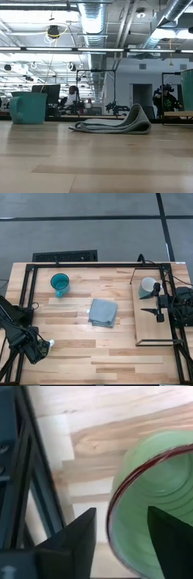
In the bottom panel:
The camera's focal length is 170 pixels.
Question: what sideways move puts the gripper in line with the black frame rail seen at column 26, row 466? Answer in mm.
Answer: Should be 81 millimeters left.

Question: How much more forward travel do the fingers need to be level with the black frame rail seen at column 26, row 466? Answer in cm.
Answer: About 5 centimeters, forward only.

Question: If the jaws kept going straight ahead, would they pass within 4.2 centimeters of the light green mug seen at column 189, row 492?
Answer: Nope.

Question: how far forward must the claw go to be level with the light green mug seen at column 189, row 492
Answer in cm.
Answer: 3 centimeters or so.

